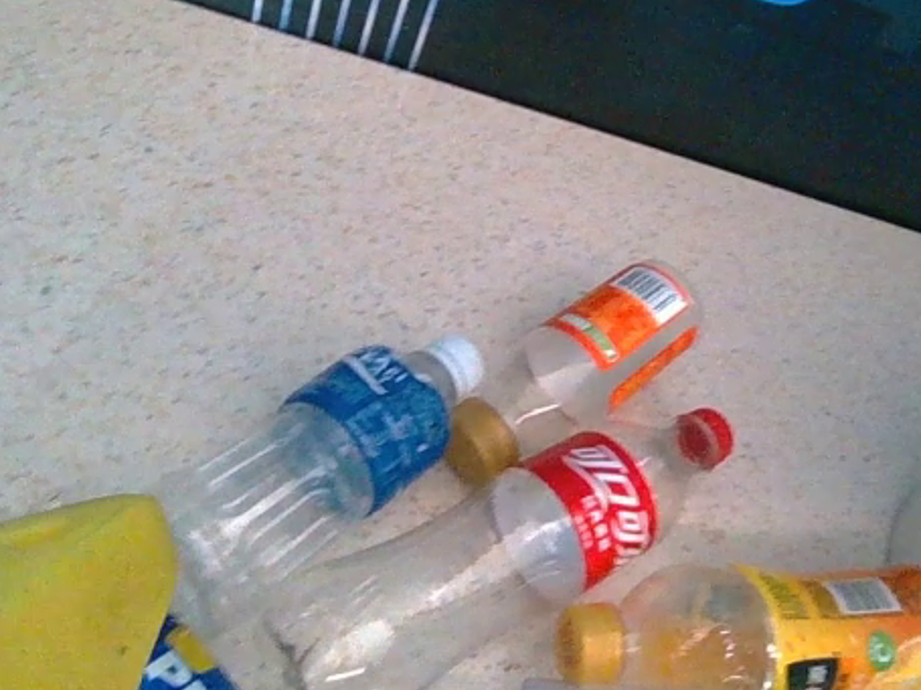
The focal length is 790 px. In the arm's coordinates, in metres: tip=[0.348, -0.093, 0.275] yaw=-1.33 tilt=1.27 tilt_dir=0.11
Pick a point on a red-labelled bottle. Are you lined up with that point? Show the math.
Red-labelled bottle: at (590, 529)
Where the gripper would land, going straight down: below the picture
Offset right in the picture ~ 0.102 m
Offset up in the picture ~ 0.104 m
Picture right, in the arm's axes = (cos(yaw), sin(yaw)) = (cos(-1.33), sin(-1.33)) = (0.238, -0.971)
Picture up, in the arm's axes = (-sin(yaw), cos(yaw)) = (0.971, 0.238)
Move = offset right * picture right + offset up * picture up = 0.102 * (0.238, -0.971) + 0.104 * (0.971, 0.238) = (0.125, -0.074) m
New position = tip + move = (0.348, -0.093) + (0.125, -0.074) = (0.473, -0.167) m
Distance to move = sqrt(0.125**2 + (-0.074)**2) = 0.145 m
Lined up (within 0.02 m)? 0.145 >= 0.02, so no
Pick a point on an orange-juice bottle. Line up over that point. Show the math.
Orange-juice bottle: at (788, 638)
Where the gripper would land, going straight down: below the picture
Offset right in the picture ~ 0.191 m
Offset up in the picture ~ 0.073 m
Picture right, in the arm's axes = (cos(yaw), sin(yaw)) = (cos(-1.33), sin(-1.33)) = (0.238, -0.971)
Picture up, in the arm's axes = (-sin(yaw), cos(yaw)) = (0.971, 0.238)
Move = offset right * picture right + offset up * picture up = 0.191 * (0.238, -0.971) + 0.073 * (0.971, 0.238) = (0.116, -0.168) m
New position = tip + move = (0.348, -0.093) + (0.116, -0.168) = (0.464, -0.261) m
Distance to move = sqrt(0.116**2 + (-0.168)**2) = 0.204 m
Already lined up (within 0.02 m)? 0.204 >= 0.02, so no
